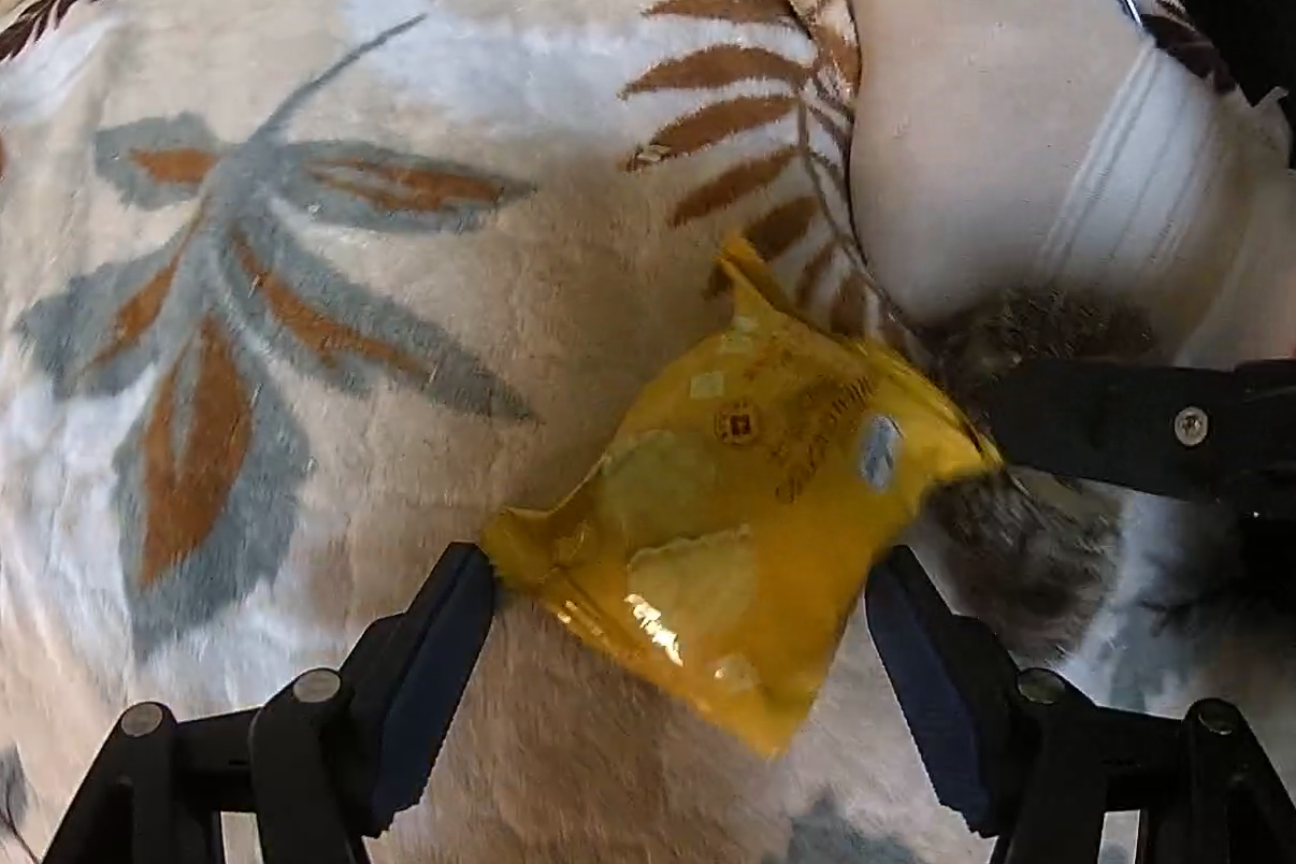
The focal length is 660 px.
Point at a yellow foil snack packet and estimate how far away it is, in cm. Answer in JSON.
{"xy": [714, 552], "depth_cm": 9.5}
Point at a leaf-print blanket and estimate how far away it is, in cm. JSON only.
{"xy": [296, 222], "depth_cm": 13.3}
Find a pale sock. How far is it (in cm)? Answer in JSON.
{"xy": [1030, 140], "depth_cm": 12.8}
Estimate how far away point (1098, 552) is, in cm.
10.5
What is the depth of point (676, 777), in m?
0.111
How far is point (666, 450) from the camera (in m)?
0.100
